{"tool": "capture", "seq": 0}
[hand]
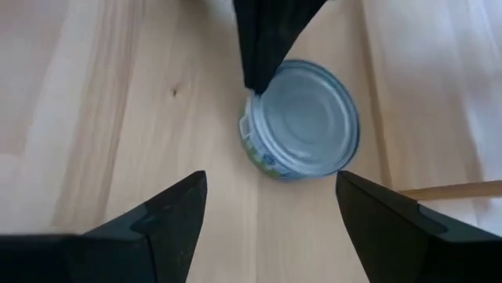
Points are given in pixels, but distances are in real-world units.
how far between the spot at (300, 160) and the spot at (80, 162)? ~132 millimeters
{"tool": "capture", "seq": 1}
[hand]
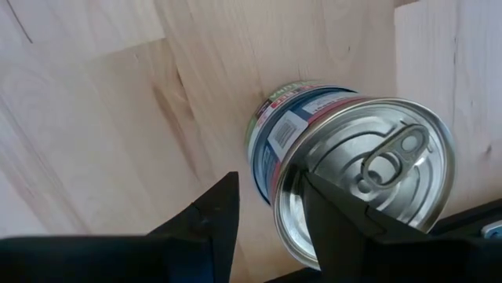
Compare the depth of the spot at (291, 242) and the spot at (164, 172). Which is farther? The spot at (164, 172)
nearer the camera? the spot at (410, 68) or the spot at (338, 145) The spot at (338, 145)
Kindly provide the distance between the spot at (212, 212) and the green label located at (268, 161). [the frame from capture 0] ~49 millimeters
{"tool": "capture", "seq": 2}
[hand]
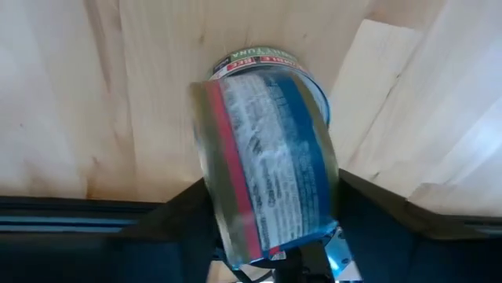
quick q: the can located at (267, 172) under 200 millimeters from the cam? Yep
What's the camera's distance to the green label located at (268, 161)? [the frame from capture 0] ~165 millimeters
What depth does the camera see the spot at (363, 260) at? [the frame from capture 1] ~64 millimeters
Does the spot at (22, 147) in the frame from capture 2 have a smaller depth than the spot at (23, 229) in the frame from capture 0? Nope
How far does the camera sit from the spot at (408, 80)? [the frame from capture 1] ~169 millimeters
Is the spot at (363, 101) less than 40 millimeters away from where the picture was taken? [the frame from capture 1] Nope
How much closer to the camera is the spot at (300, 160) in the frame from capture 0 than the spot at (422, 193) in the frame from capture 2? 109 millimeters
